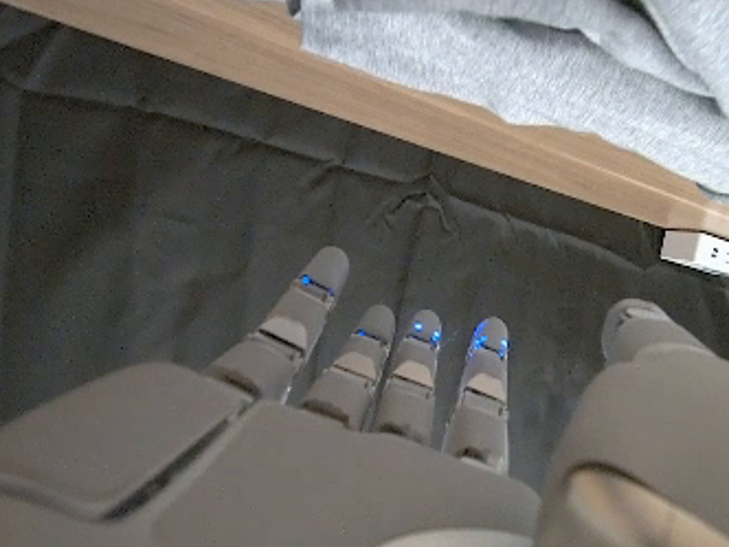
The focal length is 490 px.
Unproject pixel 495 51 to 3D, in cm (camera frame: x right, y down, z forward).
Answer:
(6.6, -10.1, 24.1)

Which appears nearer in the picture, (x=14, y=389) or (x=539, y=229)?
(x=14, y=389)

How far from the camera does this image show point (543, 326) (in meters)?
0.684

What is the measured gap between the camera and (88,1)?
424mm

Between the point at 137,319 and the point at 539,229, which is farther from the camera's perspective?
the point at 539,229

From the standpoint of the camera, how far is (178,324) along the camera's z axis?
549 millimetres

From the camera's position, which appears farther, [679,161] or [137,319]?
[137,319]

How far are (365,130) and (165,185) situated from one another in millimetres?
218

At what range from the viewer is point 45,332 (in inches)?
20.45

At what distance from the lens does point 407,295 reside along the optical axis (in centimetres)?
61.7

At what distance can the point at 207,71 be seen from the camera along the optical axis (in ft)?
1.755

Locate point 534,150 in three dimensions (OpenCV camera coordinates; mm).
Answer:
(179, -118, 492)

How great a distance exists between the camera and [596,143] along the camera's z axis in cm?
41.6

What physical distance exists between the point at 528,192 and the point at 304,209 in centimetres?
30.9

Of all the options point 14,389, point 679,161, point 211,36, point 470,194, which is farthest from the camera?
point 470,194

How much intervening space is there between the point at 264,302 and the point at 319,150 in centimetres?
16.9

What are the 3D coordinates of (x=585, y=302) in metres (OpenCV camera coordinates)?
(0.343, 0.040, 0.704)

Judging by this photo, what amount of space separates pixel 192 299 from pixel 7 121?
0.674ft

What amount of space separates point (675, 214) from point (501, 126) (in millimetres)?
347

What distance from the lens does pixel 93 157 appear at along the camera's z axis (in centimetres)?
52.0

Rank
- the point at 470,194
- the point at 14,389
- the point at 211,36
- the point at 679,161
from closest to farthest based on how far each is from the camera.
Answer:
the point at 679,161 < the point at 211,36 < the point at 14,389 < the point at 470,194

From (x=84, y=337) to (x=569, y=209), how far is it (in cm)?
61.1

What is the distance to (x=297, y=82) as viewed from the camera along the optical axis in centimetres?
48.9
